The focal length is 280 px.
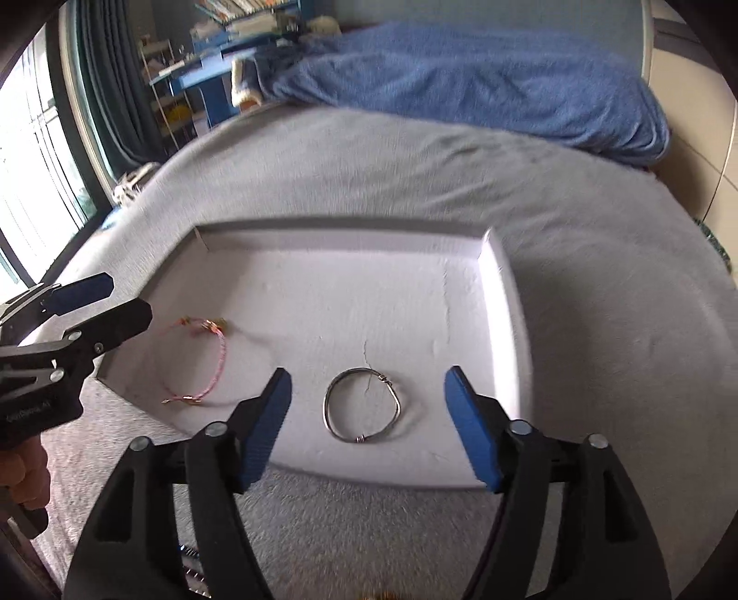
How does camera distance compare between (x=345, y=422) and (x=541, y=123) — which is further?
(x=541, y=123)

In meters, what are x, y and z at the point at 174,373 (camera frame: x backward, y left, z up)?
(-0.184, 0.152, -0.056)

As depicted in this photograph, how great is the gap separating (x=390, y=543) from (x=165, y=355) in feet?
0.715

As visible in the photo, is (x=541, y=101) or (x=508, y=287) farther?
(x=541, y=101)

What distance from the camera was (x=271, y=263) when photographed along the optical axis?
254 millimetres

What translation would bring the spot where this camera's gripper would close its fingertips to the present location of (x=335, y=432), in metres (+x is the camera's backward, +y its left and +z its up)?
(-0.025, 0.019, -0.040)

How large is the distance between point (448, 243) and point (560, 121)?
64.9cm

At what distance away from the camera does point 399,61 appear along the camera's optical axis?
600 mm

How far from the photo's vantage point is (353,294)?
0.222m

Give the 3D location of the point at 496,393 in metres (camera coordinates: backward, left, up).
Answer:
(-0.159, -0.082, -0.057)

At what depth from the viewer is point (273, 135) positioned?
0.546 metres

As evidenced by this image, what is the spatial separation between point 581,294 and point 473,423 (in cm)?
21.7

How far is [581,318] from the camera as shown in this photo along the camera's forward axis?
0.193 m

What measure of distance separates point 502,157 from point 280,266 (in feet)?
1.364

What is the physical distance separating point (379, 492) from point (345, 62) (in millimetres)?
974

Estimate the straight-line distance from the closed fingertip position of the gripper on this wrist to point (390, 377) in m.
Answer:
0.050

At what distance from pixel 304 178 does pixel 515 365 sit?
0.358 metres

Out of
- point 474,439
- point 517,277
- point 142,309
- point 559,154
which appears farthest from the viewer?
point 559,154

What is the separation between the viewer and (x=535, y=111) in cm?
51.3

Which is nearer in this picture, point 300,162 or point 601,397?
point 601,397

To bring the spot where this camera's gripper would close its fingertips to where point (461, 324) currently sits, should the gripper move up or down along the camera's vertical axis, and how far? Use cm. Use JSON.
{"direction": "up", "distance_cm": 2.1}

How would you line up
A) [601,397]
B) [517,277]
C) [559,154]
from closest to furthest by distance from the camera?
[601,397]
[517,277]
[559,154]

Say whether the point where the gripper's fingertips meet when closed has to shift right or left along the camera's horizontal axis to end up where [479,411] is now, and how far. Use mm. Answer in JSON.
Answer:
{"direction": "right", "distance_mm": 36}

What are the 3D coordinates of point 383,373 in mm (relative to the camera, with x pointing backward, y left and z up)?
(-178, -12, -45)

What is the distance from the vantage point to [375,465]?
0.463 feet

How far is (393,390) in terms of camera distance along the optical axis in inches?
6.59

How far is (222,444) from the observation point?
0.208ft
